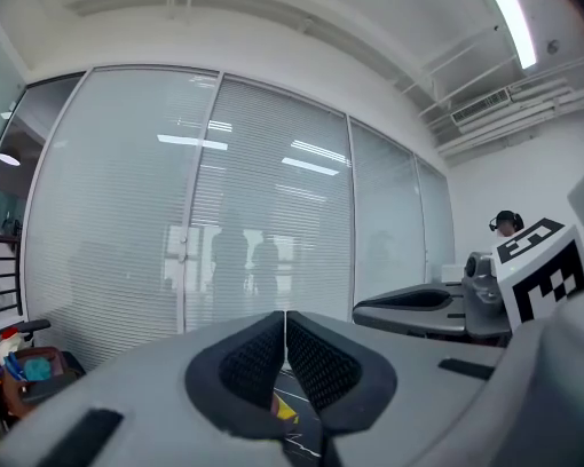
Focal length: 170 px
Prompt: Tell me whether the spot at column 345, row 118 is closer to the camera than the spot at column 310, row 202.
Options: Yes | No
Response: No

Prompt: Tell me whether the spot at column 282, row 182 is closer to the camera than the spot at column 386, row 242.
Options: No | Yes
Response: Yes

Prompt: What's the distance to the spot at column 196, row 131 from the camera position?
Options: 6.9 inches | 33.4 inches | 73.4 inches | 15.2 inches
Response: 33.4 inches

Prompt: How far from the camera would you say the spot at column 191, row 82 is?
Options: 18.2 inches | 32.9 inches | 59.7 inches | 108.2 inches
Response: 32.9 inches

